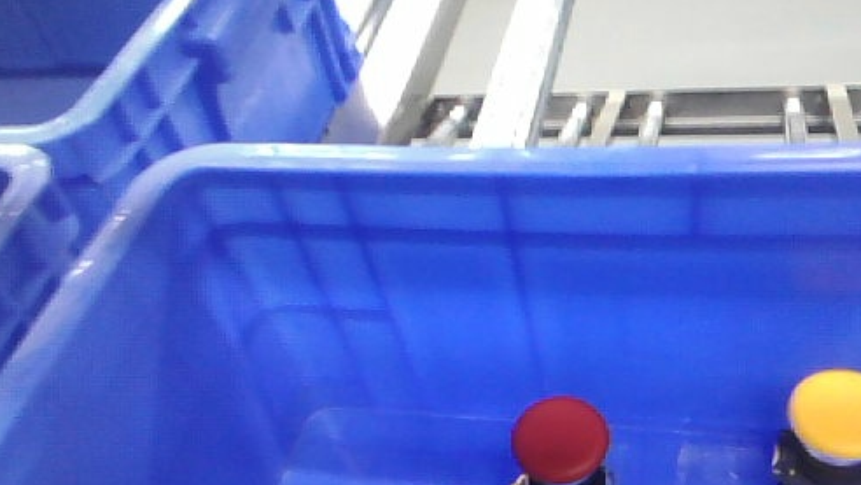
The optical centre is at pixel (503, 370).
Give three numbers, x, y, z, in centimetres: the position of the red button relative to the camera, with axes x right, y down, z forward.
(2.1, 2.5, 32.2)
